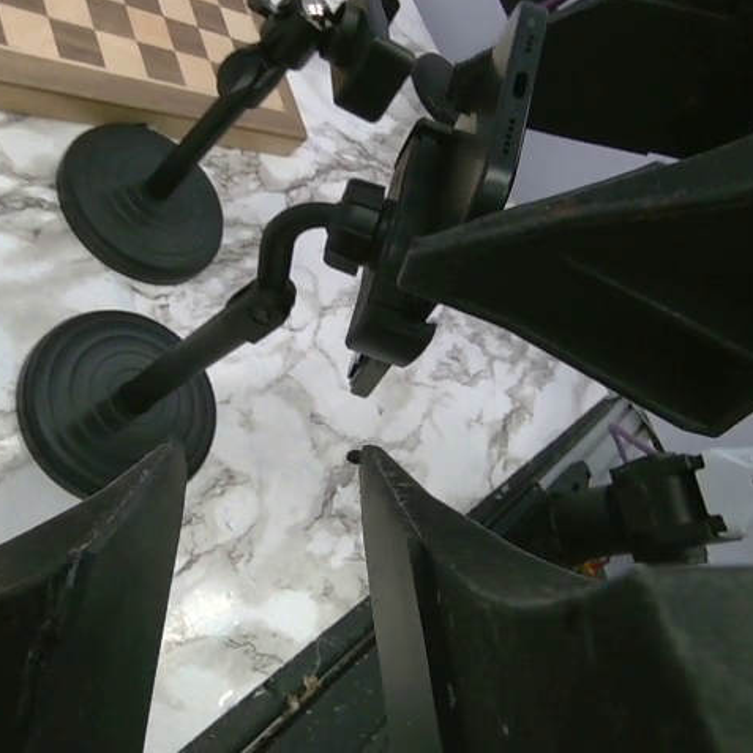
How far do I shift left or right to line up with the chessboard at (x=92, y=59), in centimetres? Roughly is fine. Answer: Looks like 12 centimetres left.
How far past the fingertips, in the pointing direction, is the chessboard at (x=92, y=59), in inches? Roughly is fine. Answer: Still 13 inches.
